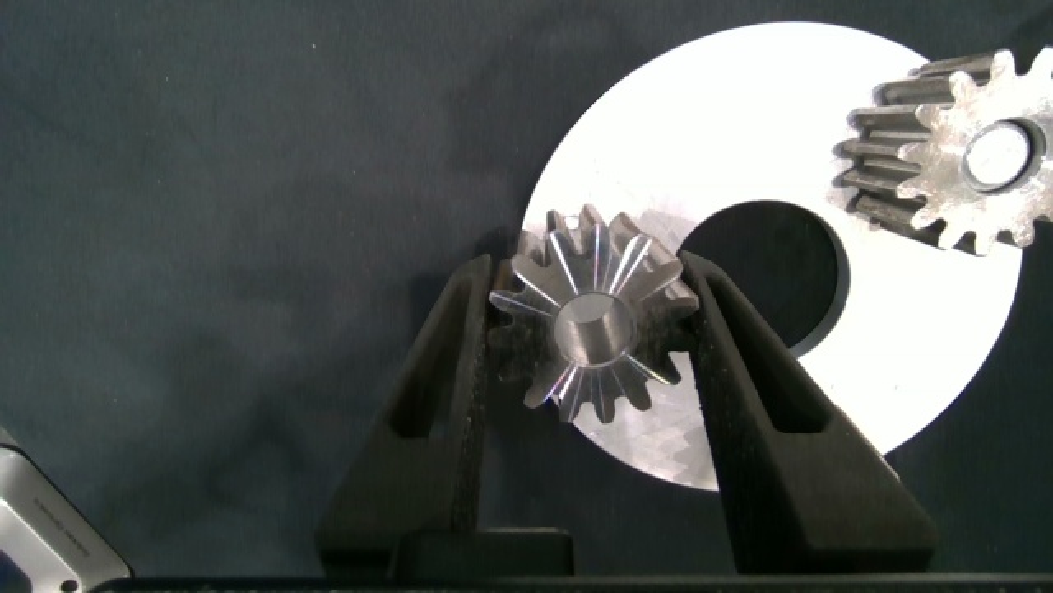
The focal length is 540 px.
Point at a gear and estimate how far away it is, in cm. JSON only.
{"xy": [589, 336], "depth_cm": 10.3}
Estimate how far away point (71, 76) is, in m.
0.158
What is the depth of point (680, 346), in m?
0.106
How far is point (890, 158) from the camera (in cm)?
11.9
